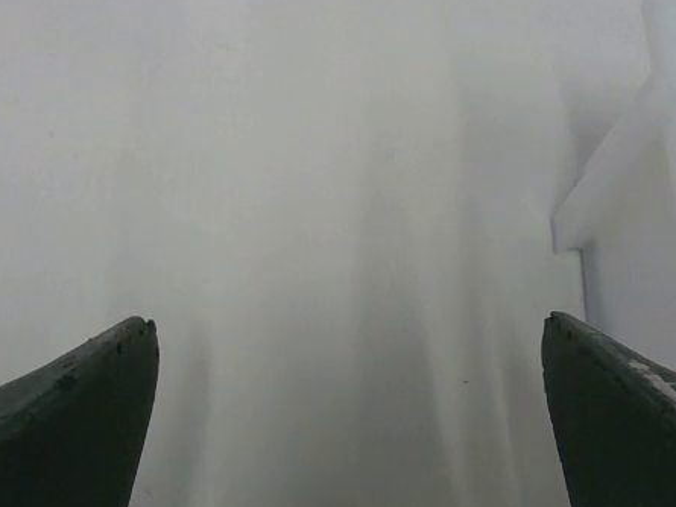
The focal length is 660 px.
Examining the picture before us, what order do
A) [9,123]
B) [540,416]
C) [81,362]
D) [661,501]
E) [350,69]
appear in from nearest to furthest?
1. [661,501]
2. [81,362]
3. [540,416]
4. [9,123]
5. [350,69]

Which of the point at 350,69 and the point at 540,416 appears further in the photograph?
the point at 350,69

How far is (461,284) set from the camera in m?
0.213

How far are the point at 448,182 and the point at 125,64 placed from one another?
4.96 inches

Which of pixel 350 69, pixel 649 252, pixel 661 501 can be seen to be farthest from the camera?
pixel 350 69

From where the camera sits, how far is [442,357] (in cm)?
20.2

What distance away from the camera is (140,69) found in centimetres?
24.3

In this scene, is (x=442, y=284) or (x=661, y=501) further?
(x=442, y=284)

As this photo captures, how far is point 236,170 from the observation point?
22.6cm

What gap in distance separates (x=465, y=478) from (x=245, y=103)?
147 mm

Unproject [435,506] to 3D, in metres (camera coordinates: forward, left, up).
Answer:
(0.182, -0.027, -0.070)

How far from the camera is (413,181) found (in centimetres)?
22.9

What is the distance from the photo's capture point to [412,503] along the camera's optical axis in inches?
7.19

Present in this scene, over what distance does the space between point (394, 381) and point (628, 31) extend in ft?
0.597

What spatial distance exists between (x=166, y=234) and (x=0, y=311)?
0.176 ft

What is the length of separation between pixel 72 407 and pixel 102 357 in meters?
0.016

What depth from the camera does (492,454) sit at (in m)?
0.189

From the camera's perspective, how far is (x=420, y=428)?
191 millimetres

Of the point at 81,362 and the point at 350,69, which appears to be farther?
the point at 350,69

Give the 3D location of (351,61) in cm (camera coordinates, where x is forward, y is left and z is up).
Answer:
(25.1, -0.5, 7.4)

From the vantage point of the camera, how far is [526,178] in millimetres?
233

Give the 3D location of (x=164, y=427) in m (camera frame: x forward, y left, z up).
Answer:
(0.188, 0.049, -0.049)

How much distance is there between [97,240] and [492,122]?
0.145 metres
